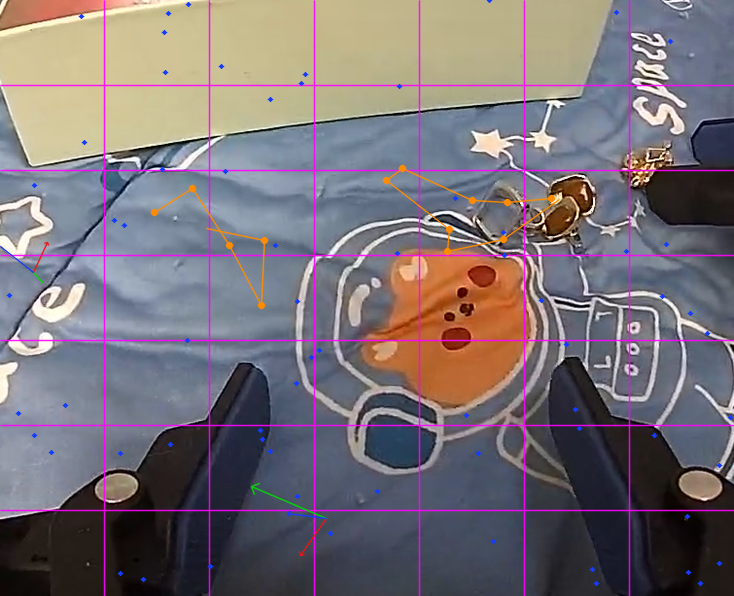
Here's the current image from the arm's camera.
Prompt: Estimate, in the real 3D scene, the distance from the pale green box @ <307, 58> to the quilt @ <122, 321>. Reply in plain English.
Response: The vector from the pale green box @ <307, 58> to the quilt @ <122, 321> has a length of 9.1 centimeters.

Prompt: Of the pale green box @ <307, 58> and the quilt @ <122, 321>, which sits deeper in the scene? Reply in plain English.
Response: Looking at the pale green box @ <307, 58> and the quilt @ <122, 321>, the one further back is the pale green box.

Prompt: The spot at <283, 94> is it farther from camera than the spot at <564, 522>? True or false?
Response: True

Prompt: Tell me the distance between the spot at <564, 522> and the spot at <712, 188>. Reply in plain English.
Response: As the crow flies, the spot at <564, 522> to the spot at <712, 188> is 10.3 centimeters.

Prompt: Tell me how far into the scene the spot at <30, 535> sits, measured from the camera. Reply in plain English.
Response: Looking through the camera, the spot at <30, 535> is about 7.5 centimeters away.

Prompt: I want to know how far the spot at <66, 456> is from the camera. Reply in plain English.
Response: The spot at <66, 456> has a depth from the camera of 11.6 centimeters.

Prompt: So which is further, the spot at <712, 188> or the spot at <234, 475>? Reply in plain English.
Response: Between the spot at <712, 188> and the spot at <234, 475>, the greater distance from the camera belongs to the spot at <712, 188>.

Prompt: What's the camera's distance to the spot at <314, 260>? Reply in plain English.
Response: The spot at <314, 260> is at a depth of 15.5 centimeters.

